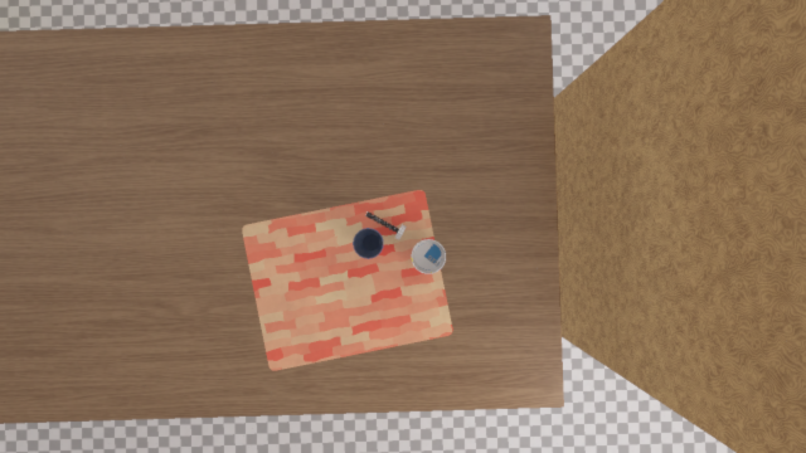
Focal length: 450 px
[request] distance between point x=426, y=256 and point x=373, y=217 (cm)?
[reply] 12
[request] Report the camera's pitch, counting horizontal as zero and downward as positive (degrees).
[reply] 89
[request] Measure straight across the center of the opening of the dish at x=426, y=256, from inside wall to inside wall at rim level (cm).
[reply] 6
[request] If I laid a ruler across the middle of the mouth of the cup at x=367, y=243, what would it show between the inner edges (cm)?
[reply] 5
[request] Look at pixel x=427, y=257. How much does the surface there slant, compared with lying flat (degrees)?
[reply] 0
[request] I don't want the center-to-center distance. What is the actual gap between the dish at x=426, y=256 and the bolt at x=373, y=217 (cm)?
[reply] 3
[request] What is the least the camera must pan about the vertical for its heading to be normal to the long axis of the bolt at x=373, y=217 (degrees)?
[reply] 28
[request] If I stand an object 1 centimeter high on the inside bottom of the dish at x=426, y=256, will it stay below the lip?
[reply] yes
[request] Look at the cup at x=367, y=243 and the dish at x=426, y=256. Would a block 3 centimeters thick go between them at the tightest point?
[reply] yes
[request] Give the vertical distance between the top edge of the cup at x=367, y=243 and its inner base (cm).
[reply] 7
